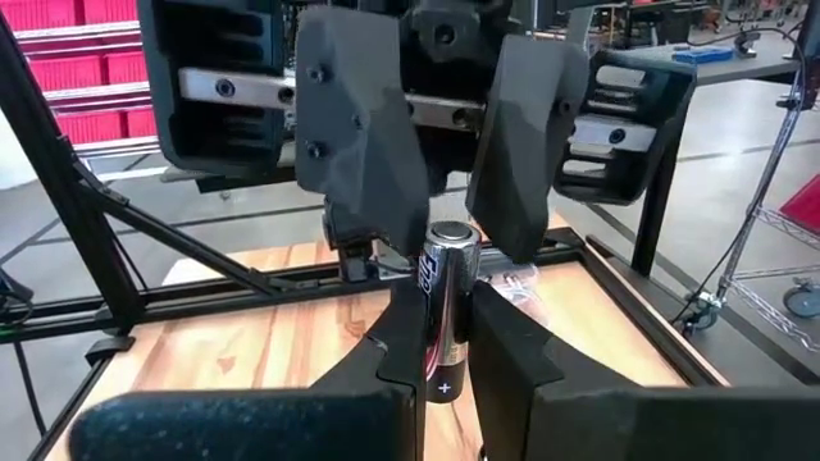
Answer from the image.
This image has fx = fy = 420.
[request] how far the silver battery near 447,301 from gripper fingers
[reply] Approximately 0.8 centimetres.
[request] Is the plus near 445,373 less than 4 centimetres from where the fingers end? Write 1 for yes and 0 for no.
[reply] 1
